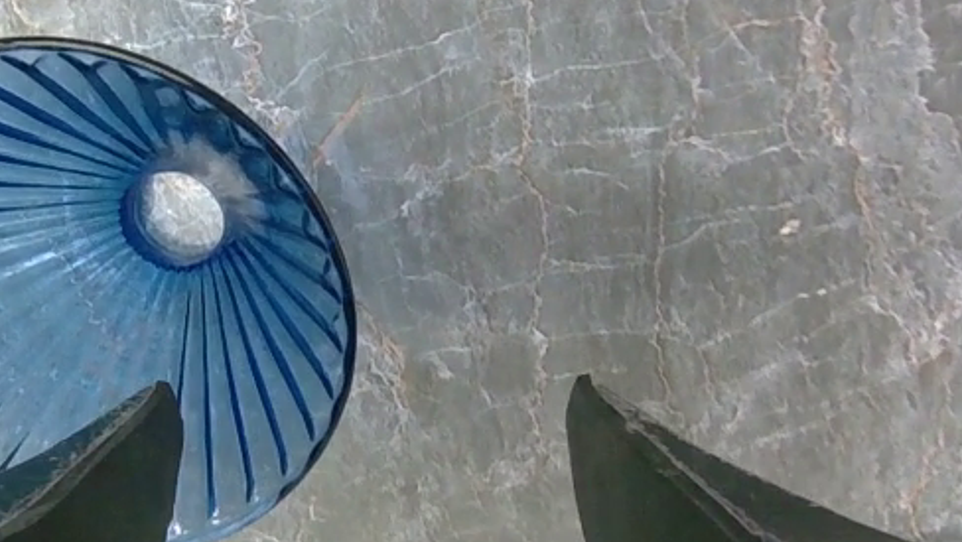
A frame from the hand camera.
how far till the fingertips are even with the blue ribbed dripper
0.066 m
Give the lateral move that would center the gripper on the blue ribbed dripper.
left 0.078 m
